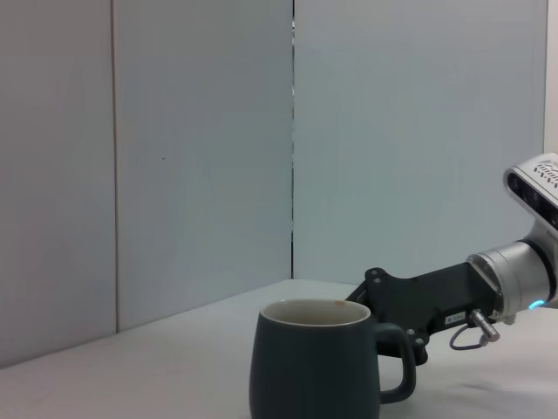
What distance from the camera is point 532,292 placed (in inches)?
16.81

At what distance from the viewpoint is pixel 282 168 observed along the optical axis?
2.930 feet

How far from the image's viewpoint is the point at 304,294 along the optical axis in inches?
32.07

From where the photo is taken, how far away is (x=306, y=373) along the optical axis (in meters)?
0.338

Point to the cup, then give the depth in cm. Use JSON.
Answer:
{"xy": [318, 360], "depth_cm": 33.9}

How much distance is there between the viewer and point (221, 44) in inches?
29.69

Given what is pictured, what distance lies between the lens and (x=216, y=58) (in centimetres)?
74.7

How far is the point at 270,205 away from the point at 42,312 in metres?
0.412

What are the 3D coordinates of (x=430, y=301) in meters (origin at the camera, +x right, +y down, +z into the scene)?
(0.127, 0.073, 0.432)

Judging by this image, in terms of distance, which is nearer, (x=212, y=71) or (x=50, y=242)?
(x=50, y=242)

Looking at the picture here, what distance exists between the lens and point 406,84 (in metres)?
0.817

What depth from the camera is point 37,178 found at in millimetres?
535

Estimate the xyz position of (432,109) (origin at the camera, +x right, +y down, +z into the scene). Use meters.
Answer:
(0.239, -0.153, 0.800)

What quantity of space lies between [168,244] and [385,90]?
1.364ft

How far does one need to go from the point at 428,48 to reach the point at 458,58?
0.047 m

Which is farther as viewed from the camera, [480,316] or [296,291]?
[296,291]

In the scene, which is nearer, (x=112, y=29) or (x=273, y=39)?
(x=112, y=29)

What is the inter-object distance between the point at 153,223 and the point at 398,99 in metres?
0.423
